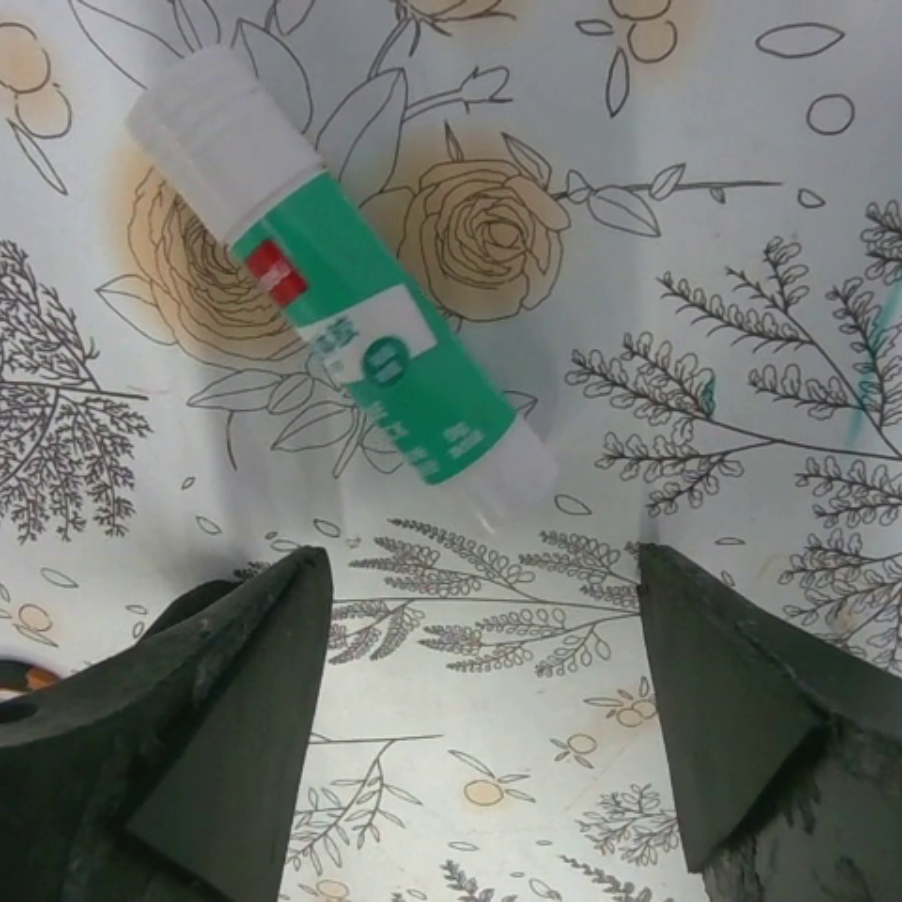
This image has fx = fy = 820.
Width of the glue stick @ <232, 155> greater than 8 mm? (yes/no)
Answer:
yes
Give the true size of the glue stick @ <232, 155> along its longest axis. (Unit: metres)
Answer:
0.085 m
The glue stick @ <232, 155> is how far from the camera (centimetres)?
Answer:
11.5 cm
